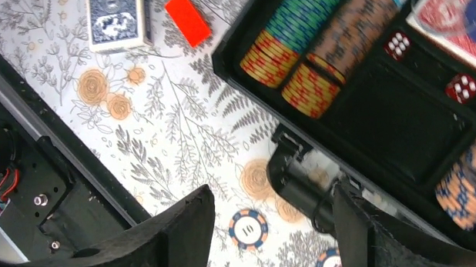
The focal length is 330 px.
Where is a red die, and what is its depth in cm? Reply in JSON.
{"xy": [460, 89], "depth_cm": 26.5}
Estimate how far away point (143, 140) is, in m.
0.356
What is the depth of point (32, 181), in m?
0.379
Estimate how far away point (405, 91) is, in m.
0.289
